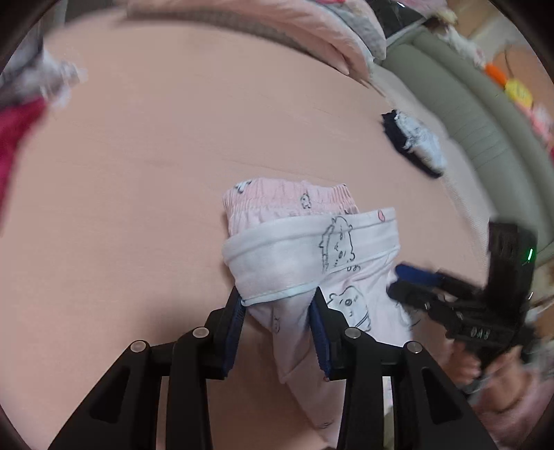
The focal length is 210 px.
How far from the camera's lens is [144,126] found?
149 millimetres

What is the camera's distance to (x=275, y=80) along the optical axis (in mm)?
280

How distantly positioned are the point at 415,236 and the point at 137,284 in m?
0.319

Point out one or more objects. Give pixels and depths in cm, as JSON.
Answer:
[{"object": "gathered pink waistband", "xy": [287, 199], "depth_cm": 13.5}, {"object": "pale pink pants", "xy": [322, 277], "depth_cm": 11.7}]

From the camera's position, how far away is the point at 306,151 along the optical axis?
0.222 meters

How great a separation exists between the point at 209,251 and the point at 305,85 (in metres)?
0.352

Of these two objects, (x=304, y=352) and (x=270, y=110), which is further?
(x=270, y=110)

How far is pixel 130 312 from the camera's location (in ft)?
0.313

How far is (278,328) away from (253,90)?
0.280m

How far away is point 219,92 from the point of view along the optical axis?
0.691ft

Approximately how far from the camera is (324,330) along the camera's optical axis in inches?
3.21

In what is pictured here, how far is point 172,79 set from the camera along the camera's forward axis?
0.191 meters

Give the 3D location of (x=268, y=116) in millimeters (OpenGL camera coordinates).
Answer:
(-7, 135, -224)

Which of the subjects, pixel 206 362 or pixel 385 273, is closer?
pixel 206 362

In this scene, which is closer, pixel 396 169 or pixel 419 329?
pixel 419 329

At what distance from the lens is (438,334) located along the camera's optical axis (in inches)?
7.57

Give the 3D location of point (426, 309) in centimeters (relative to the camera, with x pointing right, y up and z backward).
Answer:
(13.1, -6.8, -14.0)

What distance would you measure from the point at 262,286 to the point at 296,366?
57 millimetres
